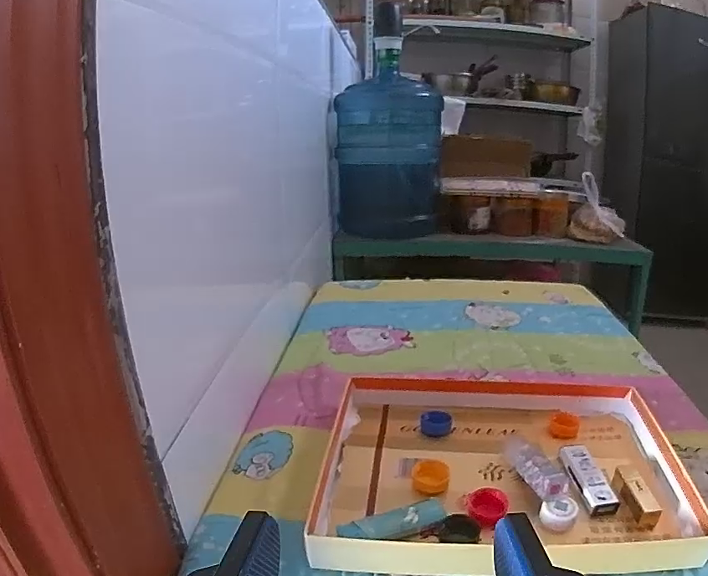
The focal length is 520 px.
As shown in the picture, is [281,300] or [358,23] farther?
[358,23]

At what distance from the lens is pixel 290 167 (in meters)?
0.77

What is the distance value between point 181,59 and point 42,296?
228 millimetres

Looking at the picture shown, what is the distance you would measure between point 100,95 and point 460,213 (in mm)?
1123

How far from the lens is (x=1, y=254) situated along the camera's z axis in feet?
0.63

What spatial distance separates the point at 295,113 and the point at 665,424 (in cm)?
68.6

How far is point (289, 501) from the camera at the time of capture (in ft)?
1.27

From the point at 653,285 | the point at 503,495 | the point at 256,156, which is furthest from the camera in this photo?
the point at 653,285

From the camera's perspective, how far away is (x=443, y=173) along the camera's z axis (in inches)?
52.79

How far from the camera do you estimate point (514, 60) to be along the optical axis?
232.9 centimetres

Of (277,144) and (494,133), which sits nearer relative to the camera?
(277,144)

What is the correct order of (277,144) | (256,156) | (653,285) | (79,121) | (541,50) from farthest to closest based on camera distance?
(541,50), (653,285), (277,144), (256,156), (79,121)

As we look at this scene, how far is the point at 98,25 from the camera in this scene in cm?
24.2

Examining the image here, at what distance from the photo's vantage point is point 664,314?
2.14 m

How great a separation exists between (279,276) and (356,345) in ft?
0.46

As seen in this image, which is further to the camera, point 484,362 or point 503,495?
point 484,362

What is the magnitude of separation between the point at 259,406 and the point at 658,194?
2101 mm

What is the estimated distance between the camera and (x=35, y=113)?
20.7 cm

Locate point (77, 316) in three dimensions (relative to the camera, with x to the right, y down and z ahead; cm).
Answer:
(-14.7, 0.9, 24.7)

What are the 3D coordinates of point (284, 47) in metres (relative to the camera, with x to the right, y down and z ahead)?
(-0.105, -0.357, 0.698)

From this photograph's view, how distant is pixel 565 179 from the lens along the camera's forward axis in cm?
221.3

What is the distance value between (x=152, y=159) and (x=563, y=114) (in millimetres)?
2287

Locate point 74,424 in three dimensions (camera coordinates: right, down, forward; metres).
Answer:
(-0.149, 0.065, 0.239)
